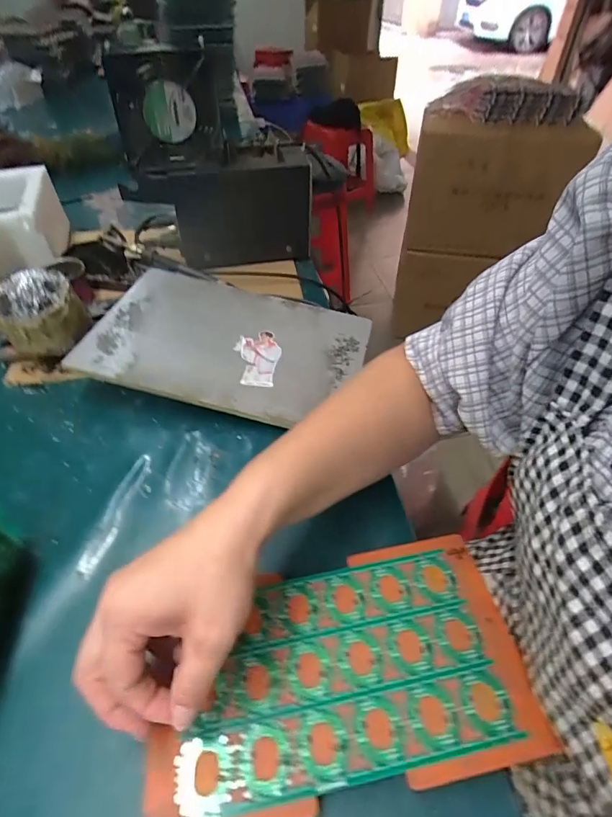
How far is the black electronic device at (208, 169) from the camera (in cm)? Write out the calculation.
Endpoints: (208, 49), (208, 269)
Real size ≈ 29.4 cm
Size in pixels = 269 - 49 = 220 px
Focal length ≈ 440 px
Depth = focal length × real size / size in pixels = 440 × 29.4 / 220 = 58.8 cm
